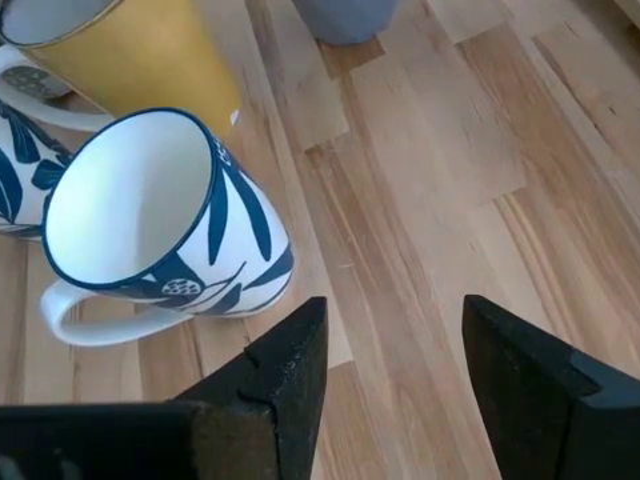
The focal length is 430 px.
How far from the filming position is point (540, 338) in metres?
0.08

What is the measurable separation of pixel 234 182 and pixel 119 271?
66 mm

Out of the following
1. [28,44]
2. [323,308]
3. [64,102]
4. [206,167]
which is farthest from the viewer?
[64,102]

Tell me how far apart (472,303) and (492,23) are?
26.2 centimetres

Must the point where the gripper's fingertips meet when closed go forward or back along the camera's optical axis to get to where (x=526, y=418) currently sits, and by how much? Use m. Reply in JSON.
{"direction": "back", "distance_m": 0.037}

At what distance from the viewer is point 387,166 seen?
272 millimetres

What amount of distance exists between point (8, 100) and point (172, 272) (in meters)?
0.20

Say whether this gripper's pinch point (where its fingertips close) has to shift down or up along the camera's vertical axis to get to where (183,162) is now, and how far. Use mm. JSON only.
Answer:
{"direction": "up", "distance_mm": 55}

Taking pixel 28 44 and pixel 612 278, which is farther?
pixel 28 44

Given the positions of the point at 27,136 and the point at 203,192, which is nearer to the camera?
the point at 203,192

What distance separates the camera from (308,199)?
0.930ft

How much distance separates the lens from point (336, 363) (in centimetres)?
23.8

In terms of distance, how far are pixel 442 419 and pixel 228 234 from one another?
136mm

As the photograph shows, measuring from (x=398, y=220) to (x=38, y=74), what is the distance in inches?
12.65

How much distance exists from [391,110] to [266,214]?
12.6 cm

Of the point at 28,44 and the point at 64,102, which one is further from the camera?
the point at 64,102

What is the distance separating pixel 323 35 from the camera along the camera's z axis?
31.9 centimetres

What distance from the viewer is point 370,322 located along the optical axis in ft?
0.79

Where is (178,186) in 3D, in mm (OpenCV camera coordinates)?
(-67, -26, 212)

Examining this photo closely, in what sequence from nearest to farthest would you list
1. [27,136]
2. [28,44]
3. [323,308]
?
[323,308], [28,44], [27,136]

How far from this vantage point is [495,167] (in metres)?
0.25

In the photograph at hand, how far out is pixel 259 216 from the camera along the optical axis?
8.27 inches

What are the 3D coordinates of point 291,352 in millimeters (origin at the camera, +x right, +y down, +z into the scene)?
(-5, 19, 73)

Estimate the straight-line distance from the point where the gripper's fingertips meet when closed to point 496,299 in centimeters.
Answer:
13.5

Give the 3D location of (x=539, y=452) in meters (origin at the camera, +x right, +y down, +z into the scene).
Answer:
(0.036, 0.035, 0.067)

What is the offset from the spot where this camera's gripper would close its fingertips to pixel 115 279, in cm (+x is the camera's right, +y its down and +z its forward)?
(-10.8, -0.2, 8.5)

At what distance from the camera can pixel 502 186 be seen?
0.24m
